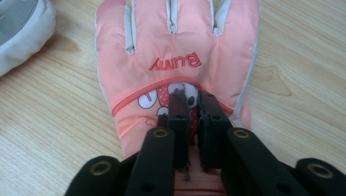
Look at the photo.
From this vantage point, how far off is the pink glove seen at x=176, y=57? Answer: 96 mm
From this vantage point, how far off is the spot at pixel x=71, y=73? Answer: 131 mm
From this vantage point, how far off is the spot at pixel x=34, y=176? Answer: 108 mm
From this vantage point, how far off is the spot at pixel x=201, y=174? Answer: 81 mm
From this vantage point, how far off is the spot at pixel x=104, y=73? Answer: 95 mm
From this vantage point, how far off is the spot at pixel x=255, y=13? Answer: 114 mm
